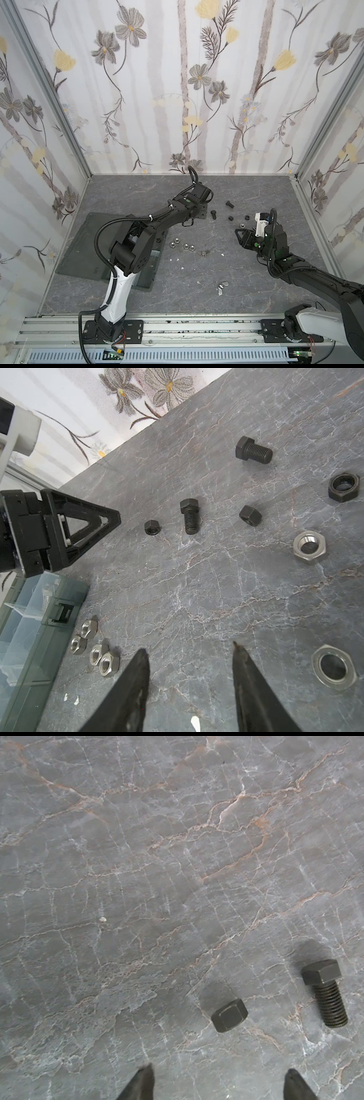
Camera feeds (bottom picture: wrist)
the black screw located at (324, 991) horizontal side vs hand:
right
remaining end effector advance to the black screw located at (324, 991):
6.8 cm
the small black nut located at (229, 1015) ahead of fingertips along the gripper's pointing direction:
6.4 cm
sideways move to the small black nut located at (229, 1015):
0.9 cm right
